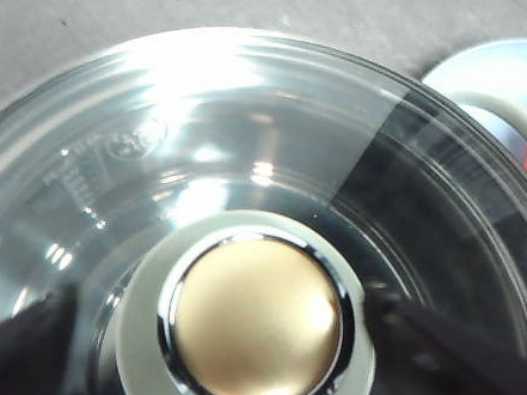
[request] Tell me the distance from the camera to the gold-capped knob at (252, 320). (in centimetres) No need to be exact.
[reply] 13 centimetres
